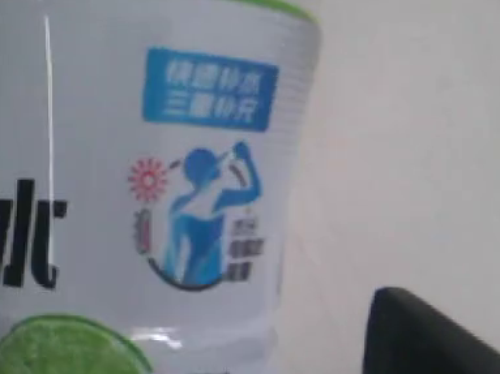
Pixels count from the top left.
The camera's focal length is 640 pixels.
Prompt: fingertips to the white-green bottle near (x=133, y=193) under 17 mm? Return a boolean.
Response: False

